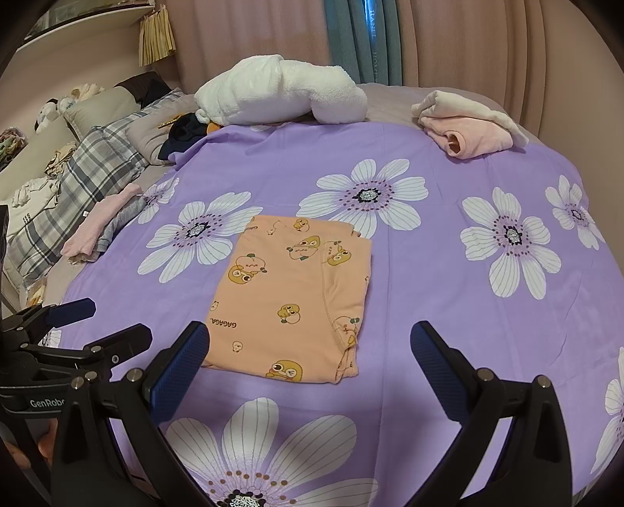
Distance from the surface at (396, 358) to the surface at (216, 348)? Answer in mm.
201 mm
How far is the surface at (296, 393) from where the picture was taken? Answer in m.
0.216 m
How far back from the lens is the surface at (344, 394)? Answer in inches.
8.3 in
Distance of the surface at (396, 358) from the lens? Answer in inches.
9.0 in
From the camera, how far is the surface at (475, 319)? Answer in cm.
23.9 cm
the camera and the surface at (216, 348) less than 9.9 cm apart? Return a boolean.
False
